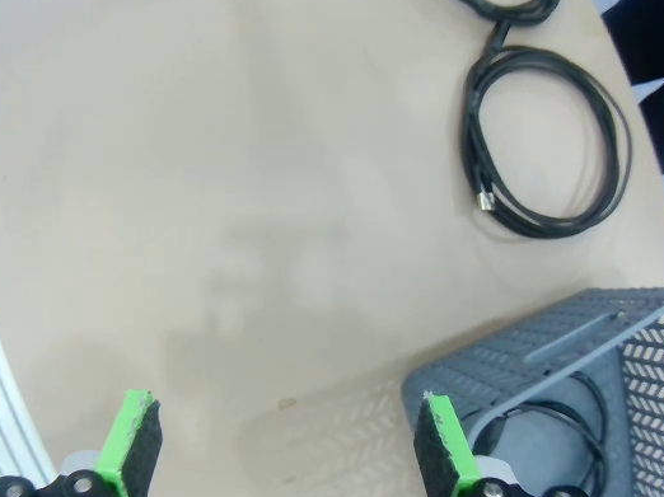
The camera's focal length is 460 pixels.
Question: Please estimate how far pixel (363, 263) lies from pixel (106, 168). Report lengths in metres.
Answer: 0.19 m

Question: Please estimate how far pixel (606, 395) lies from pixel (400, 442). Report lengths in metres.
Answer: 0.20 m

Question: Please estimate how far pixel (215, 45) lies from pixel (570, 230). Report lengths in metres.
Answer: 0.30 m

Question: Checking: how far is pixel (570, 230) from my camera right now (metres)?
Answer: 0.33 m

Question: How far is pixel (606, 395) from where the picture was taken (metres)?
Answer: 0.35 m

